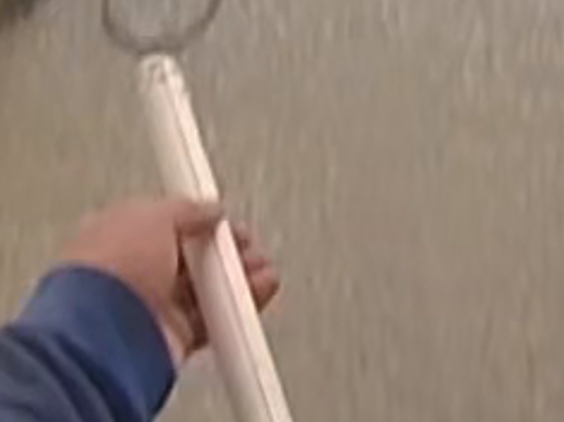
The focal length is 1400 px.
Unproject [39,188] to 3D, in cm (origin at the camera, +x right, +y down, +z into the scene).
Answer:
(-29.0, -2.8, 171.4)

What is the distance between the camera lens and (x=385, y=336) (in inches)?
63.87

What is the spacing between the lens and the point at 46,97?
171.5cm

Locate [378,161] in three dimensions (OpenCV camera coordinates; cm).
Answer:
(11.4, -5.8, 165.3)

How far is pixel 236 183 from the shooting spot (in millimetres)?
1647

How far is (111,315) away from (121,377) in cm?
2.9

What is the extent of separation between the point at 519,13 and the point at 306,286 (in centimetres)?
41.9

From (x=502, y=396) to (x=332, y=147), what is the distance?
1.154 ft

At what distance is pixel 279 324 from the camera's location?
63.70 inches

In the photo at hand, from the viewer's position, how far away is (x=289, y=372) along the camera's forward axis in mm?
1606

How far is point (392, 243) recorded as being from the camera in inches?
64.50

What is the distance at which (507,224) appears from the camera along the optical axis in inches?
64.29

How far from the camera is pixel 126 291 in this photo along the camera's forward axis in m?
0.617

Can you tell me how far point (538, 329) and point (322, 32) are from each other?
0.438 meters

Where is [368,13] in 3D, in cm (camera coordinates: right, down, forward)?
(10.5, -24.0, 169.2)

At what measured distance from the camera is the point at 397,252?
1638 mm
